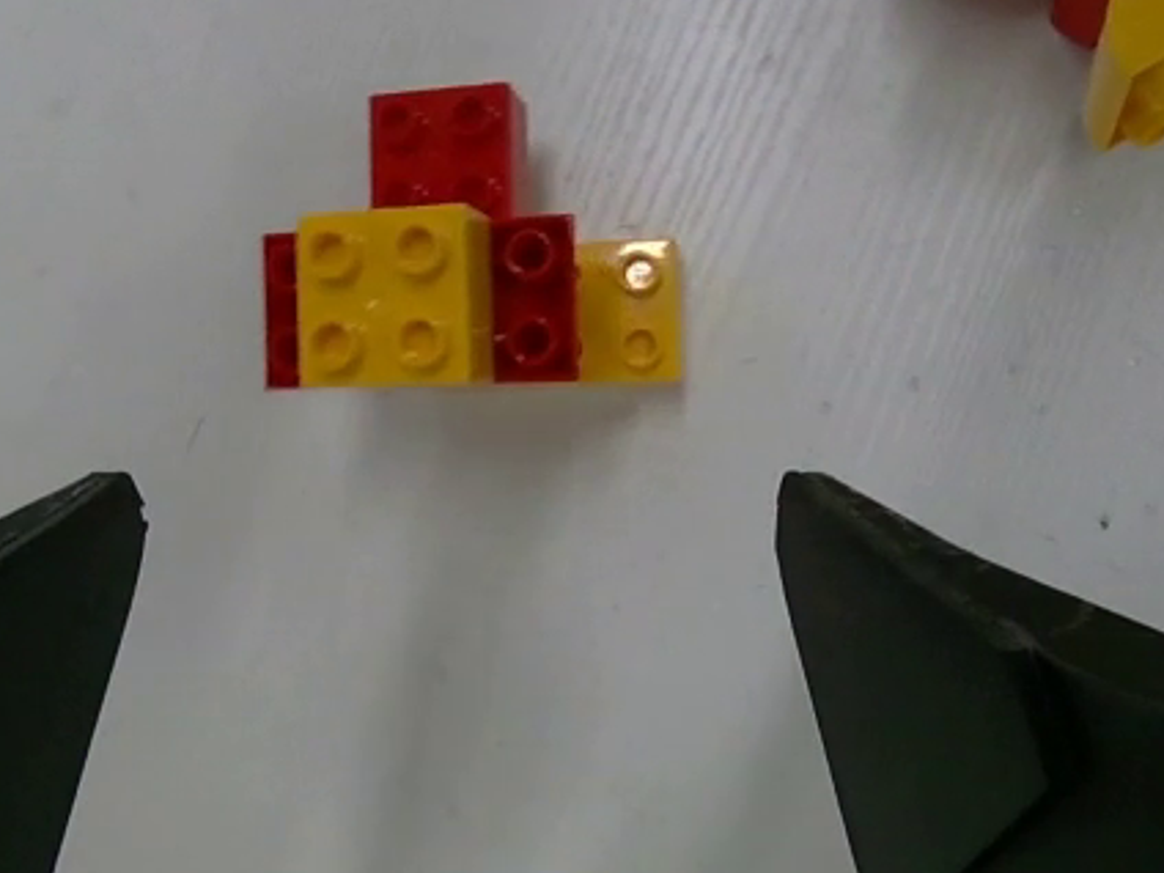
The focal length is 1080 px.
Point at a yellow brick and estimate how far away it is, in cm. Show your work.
Pixel: (393, 281)
Edges: (393, 210), (393, 385)
Size in pixels = 385 - 210 = 175 px
Real size ≈ 3.0 cm
Distance from the camera = focal length × real size / size in pixels = 1080 × 3.0 / 175 = 18.5 cm
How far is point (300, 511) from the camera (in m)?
0.273
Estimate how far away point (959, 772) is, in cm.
9.3
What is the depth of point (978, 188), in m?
0.237
